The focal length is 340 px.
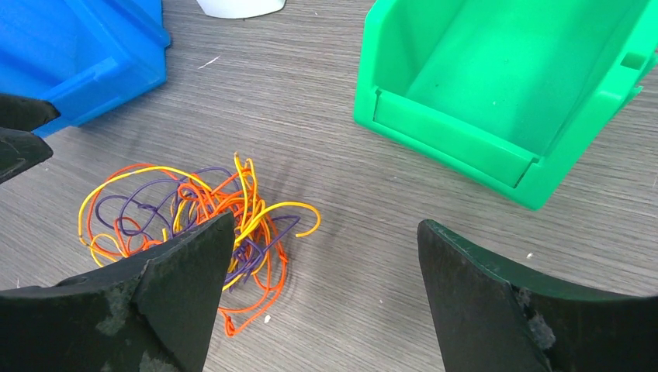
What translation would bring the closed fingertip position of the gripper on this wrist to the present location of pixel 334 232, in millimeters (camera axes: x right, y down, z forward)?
(6, 15, 87)

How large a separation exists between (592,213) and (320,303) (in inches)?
6.79

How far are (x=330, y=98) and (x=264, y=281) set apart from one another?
0.15 metres

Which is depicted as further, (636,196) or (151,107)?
(151,107)

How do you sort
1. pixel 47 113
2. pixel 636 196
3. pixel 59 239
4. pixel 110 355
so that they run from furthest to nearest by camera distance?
pixel 59 239 → pixel 47 113 → pixel 636 196 → pixel 110 355

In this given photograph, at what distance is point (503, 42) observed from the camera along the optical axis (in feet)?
0.75

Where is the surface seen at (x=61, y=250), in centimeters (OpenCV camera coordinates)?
(-26.2, 6.2, 32.3)

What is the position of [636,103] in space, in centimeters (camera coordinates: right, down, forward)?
(17.9, -4.9, 19.5)

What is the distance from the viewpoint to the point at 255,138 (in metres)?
0.28

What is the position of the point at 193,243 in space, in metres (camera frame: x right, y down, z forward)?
(-0.044, 0.018, 0.108)

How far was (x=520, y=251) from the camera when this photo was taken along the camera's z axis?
0.20 m

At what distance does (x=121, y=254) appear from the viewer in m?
0.28

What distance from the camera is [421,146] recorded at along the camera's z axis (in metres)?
0.20

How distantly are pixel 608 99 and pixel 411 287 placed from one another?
0.14 m

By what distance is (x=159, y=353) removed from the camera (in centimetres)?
8.6

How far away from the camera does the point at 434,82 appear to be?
0.24m

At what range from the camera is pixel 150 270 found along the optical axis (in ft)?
0.28

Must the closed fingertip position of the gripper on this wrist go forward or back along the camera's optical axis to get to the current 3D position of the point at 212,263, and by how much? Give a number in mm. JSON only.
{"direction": "back", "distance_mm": 25}

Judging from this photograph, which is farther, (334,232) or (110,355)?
(334,232)

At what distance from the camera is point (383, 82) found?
0.679 ft

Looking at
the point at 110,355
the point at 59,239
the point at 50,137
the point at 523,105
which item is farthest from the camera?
the point at 50,137

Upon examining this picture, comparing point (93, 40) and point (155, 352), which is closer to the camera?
point (155, 352)

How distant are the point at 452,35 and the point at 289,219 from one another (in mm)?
181

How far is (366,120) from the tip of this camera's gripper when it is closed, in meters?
0.09

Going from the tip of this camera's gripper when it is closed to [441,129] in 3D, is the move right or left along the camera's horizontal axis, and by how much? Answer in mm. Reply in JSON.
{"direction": "right", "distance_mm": 64}

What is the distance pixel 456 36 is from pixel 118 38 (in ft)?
0.87

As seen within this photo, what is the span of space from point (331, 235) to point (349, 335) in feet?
0.22
